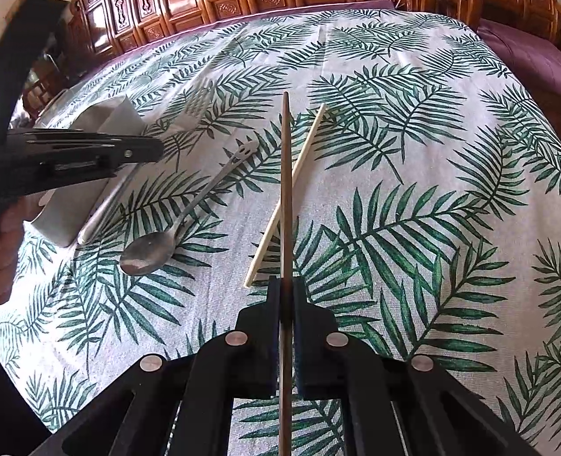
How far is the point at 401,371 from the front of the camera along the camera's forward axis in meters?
0.070

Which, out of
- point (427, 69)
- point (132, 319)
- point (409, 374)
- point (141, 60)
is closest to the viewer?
point (409, 374)

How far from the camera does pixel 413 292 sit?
149 mm

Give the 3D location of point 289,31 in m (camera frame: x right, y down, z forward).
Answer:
(0.015, -0.370, 0.419)

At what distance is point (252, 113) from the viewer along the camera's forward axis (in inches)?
10.97

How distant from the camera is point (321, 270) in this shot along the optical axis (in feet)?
0.559

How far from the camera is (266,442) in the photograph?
0.120 metres

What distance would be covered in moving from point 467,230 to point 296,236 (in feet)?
0.400

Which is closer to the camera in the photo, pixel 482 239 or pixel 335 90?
pixel 482 239

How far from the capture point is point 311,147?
230mm

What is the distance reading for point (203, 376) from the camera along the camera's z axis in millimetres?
64

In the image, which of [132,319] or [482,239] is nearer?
[482,239]

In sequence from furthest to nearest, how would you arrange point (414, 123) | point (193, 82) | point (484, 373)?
point (193, 82), point (414, 123), point (484, 373)

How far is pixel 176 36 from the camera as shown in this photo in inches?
40.68

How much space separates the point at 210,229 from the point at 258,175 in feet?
0.200

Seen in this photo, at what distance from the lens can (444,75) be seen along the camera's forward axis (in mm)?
260

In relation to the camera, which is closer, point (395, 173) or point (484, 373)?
point (484, 373)

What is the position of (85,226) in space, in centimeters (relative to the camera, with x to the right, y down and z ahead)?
(-21.4, 0.1, 24.4)

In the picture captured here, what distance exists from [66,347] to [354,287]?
9.85 inches

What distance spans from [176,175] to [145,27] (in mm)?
1529

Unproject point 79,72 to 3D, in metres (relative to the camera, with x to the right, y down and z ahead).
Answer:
(-1.448, -1.089, 1.308)

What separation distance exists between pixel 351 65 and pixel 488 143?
0.659 ft

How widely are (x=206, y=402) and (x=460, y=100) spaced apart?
0.333 metres
